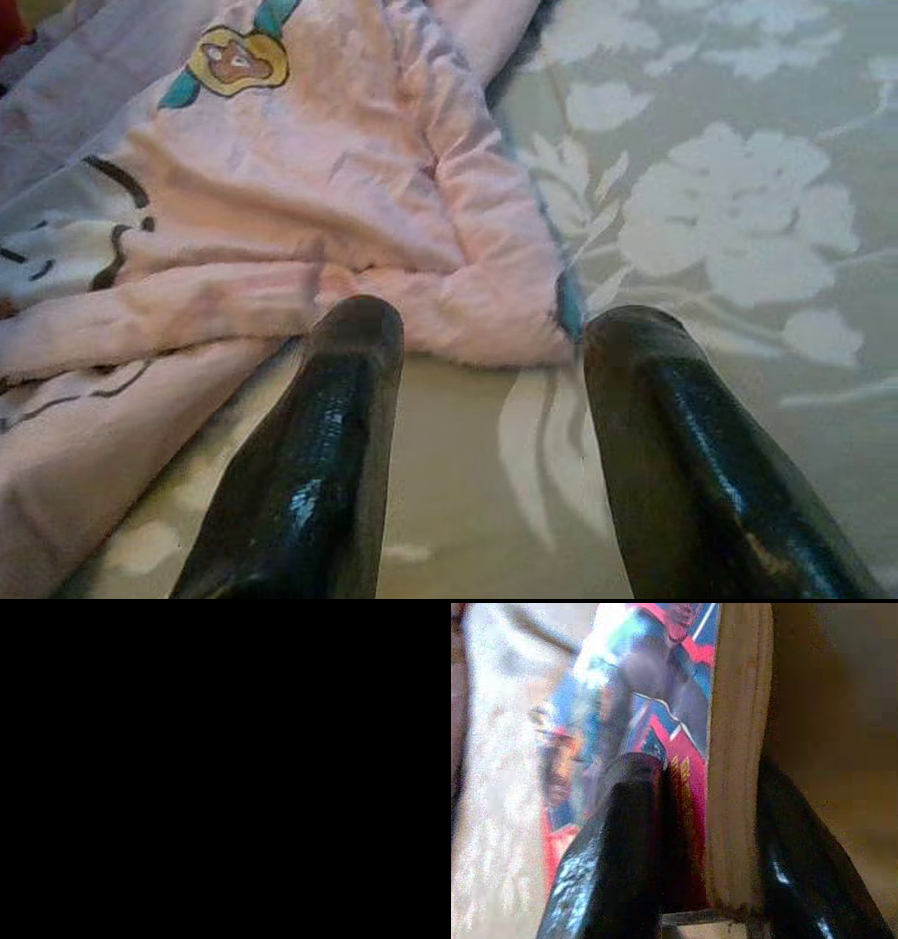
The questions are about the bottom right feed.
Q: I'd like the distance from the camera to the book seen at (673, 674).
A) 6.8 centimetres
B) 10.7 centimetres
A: B) 10.7 centimetres
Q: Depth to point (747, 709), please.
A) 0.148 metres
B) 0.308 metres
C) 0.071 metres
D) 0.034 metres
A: C) 0.071 metres
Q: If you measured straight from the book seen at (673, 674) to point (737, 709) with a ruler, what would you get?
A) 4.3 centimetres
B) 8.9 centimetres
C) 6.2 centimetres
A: A) 4.3 centimetres
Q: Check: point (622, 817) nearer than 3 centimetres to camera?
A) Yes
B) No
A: B) No
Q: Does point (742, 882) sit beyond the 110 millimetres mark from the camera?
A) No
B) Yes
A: A) No
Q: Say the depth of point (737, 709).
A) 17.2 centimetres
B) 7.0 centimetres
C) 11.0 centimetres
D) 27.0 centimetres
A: B) 7.0 centimetres
